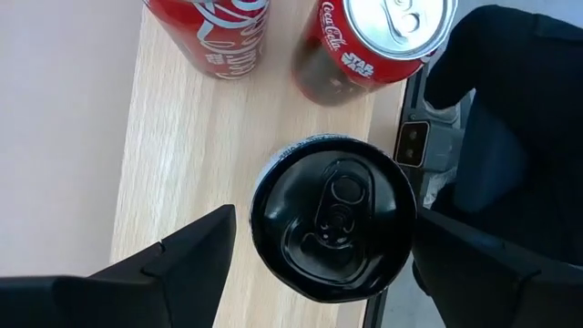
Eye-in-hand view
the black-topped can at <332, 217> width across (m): 0.05
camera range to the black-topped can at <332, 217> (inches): 4
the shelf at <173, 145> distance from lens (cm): 24
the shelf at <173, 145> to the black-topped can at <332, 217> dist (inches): 7
